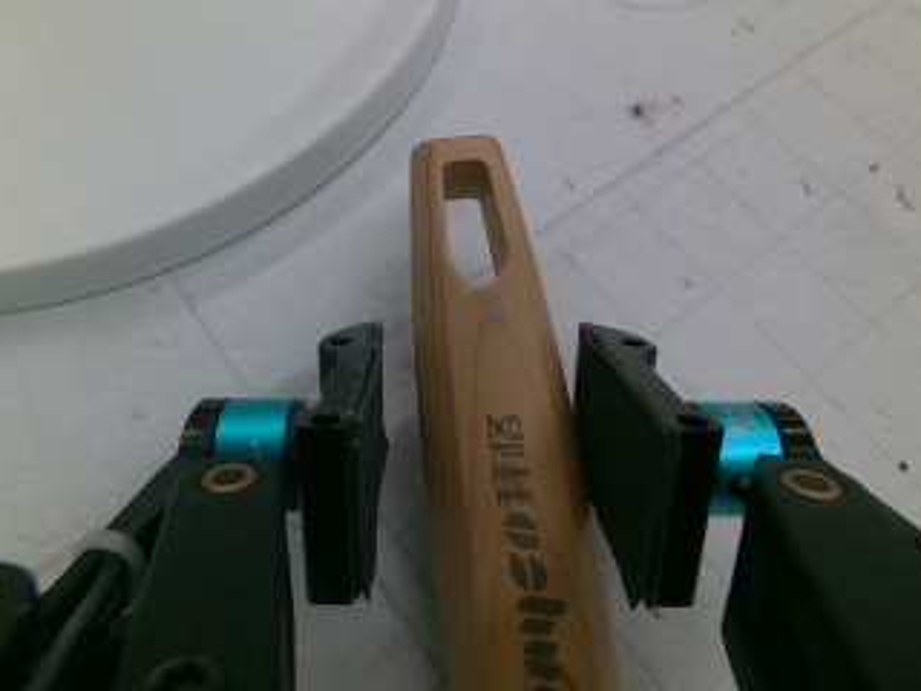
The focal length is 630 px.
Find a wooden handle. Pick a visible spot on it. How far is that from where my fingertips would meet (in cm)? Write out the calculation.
Where the fingertips would meet: pixel (477, 380), depth ~ 11.2 cm
Wooden handle: pixel (516, 551), depth ~ 7.2 cm
Ahead = object depth - fingertip depth = 7.2 - 11.2 = -4.0 cm
Right of the fingertips ~ 0.1 cm
Down from the fingertips ~ 1.8 cm
Distance = sqrt(ahead**2 + right**2 + down**2) = sqrt((-4.0)**2 + 0.1**2 + 1.8**2) = 4.4 cm
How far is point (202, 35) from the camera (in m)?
0.133
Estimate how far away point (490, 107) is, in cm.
14.0
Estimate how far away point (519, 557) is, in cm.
7.2
